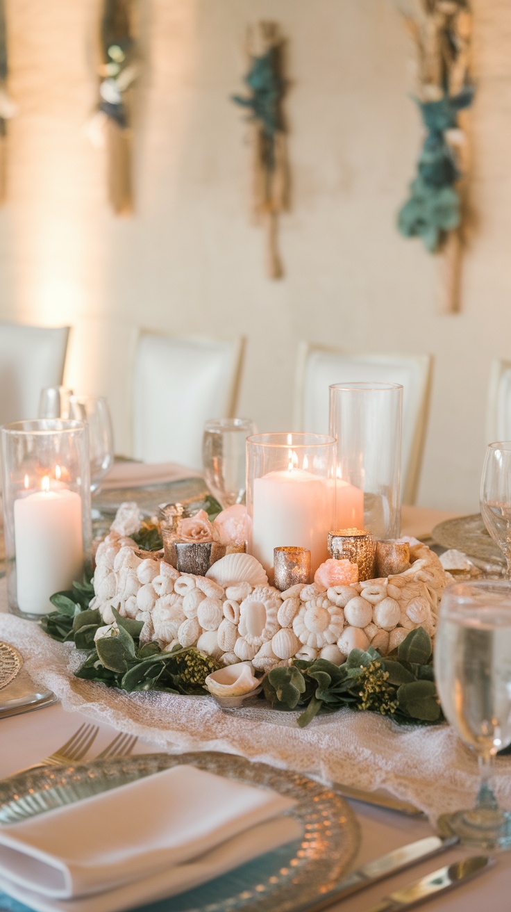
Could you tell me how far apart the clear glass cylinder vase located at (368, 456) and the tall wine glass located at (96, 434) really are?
Approx. 630mm
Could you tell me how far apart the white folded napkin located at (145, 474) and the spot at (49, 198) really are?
Approx. 3057mm
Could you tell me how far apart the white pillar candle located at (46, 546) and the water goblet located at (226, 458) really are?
Approx. 396mm
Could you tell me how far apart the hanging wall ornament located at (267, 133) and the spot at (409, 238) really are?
Approx. 633mm
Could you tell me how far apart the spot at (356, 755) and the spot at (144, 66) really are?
Approx. 3838mm
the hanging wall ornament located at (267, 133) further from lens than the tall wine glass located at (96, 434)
Yes
